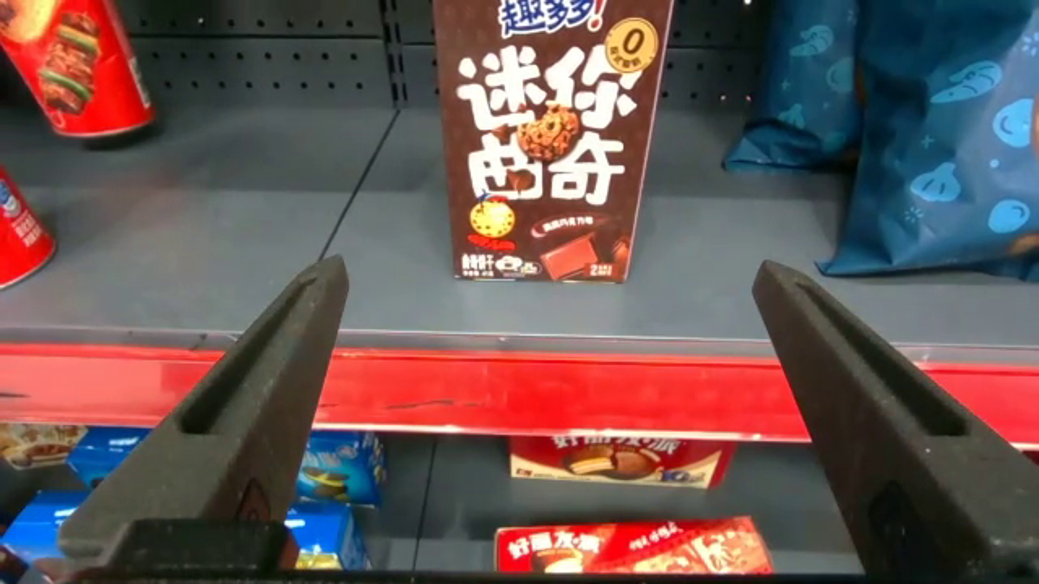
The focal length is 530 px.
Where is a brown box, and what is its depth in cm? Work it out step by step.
Position in the image: (544, 146)
Edges: (444, 141), (648, 141)
Span in the image = 648 - 444 = 204 px
Real span ≈ 9.6 cm
Depth = focal length × real span / span in the image = 530 × 9.6 / 204 = 24.9 cm
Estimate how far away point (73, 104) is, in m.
0.367
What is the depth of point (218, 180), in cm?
37.4
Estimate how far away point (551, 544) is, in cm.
49.2
